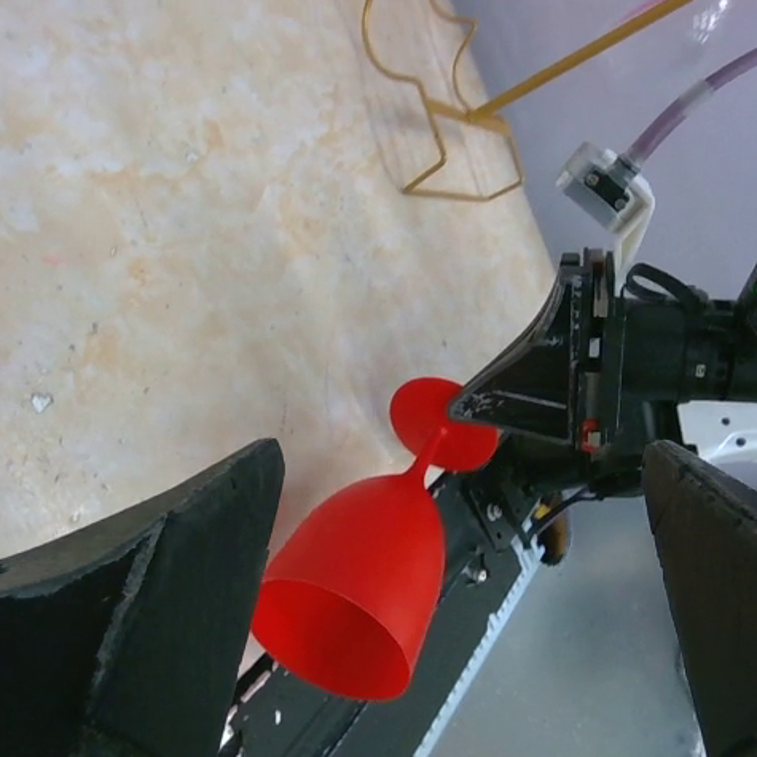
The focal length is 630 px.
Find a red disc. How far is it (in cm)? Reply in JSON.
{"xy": [421, 402], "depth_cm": 39.8}
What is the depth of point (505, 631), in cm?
50.0
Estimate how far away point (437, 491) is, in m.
0.475
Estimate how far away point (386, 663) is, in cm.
29.2
